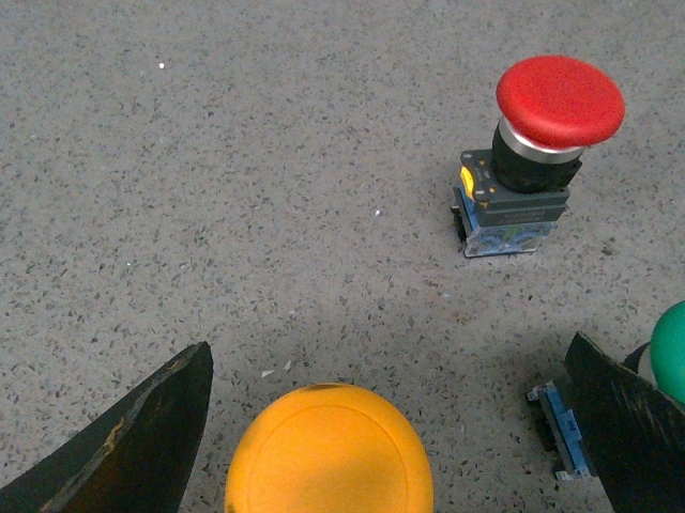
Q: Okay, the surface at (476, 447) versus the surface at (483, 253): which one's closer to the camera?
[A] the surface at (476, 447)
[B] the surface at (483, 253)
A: [A]
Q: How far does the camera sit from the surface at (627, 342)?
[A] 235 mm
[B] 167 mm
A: [B]
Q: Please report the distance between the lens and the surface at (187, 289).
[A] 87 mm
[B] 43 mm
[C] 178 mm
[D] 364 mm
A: [C]
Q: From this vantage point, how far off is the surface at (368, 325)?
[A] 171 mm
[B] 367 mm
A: [A]
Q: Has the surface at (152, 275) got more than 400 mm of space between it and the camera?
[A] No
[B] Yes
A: [A]
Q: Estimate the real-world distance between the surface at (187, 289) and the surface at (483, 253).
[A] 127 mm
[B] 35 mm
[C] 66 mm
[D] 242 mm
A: [A]
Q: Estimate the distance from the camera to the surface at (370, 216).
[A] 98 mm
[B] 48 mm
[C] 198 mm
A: [C]
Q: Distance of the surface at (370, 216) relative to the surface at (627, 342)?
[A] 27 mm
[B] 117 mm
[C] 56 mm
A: [B]
